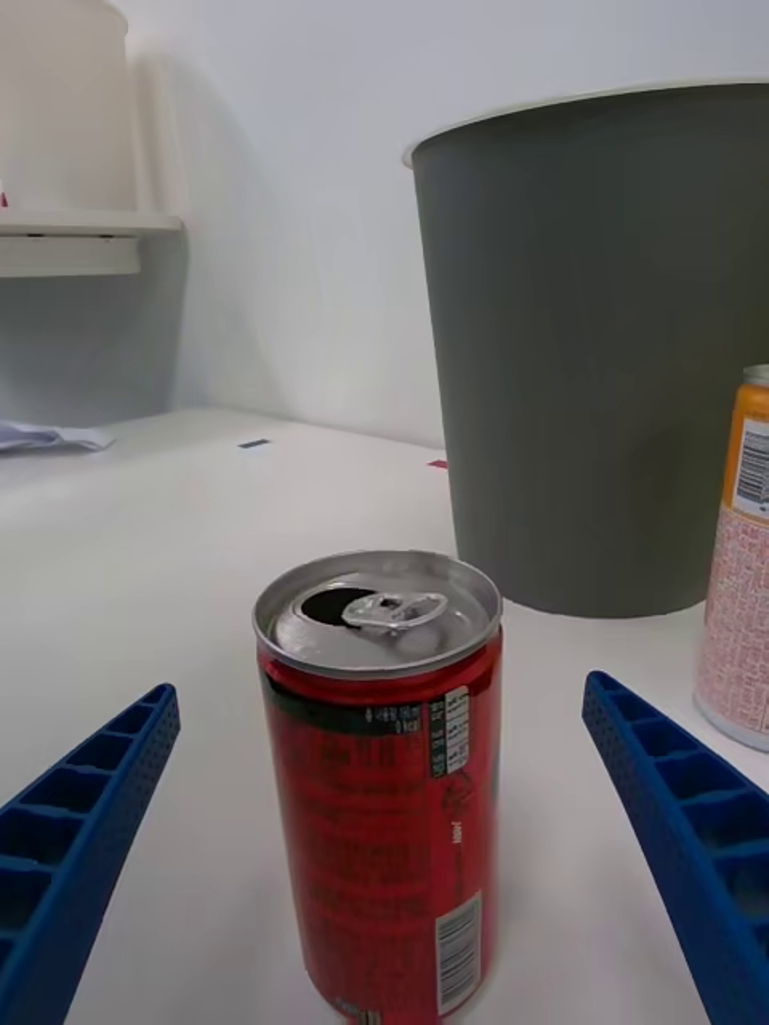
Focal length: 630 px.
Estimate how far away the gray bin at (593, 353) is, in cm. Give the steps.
True size: about 22.8 cm
Opposite edges: (586, 98), (631, 618)
Size in the image = sqrt((631 - 586)^2 + (618 - 98)^2) = 522 px
Depth = focal length * true size / size in the image = 630 * 22.8 / 522 = 27.5 cm
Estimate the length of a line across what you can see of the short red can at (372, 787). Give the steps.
True size: about 4.6 cm
Opposite edges: (277, 787), (497, 787)
Size in the image = 497 - 277 = 220 px
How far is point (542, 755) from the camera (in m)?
0.231
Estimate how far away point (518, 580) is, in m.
0.331
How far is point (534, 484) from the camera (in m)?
0.303
